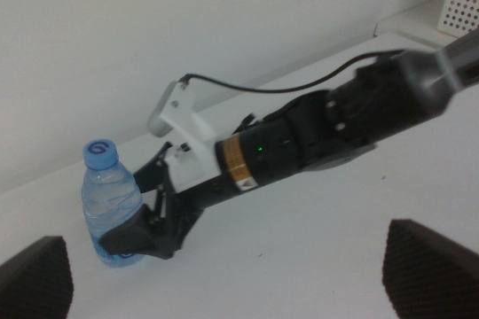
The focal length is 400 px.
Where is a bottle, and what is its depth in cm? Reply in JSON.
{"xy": [108, 199], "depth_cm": 41.7}
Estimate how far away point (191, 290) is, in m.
0.468
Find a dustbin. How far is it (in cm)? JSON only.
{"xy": [467, 13], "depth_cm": 89.9}
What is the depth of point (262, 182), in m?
0.375
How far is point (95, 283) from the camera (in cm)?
47.8
